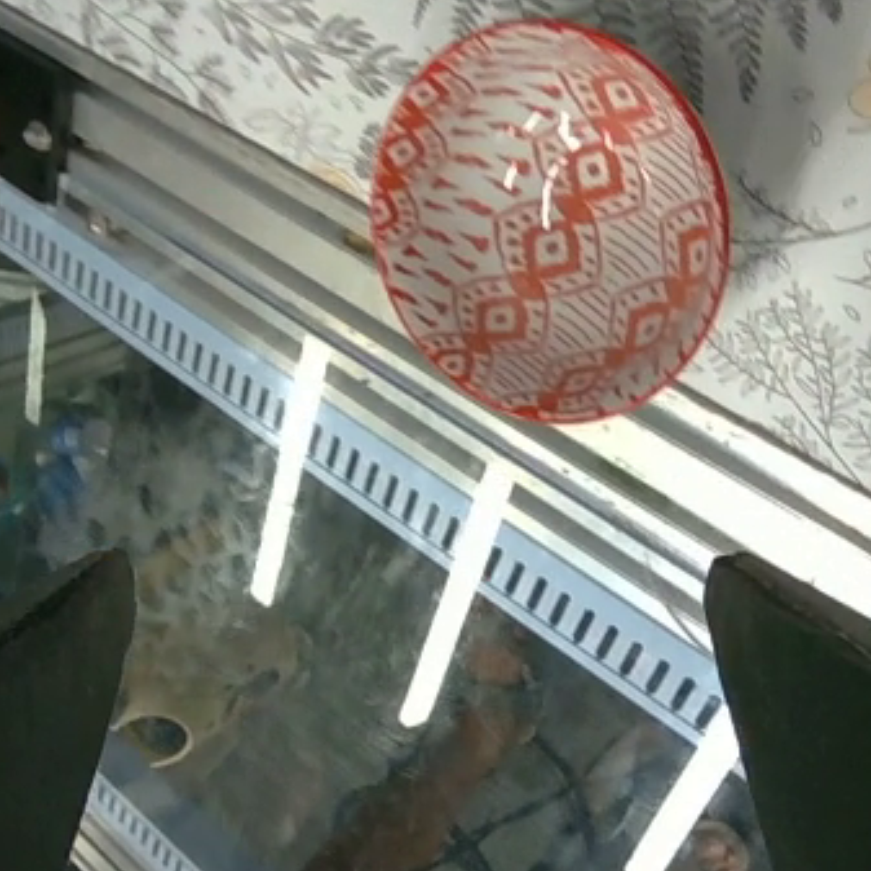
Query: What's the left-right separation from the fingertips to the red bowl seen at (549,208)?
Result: right by 0.039m
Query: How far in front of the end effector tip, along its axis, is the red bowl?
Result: 0.152m
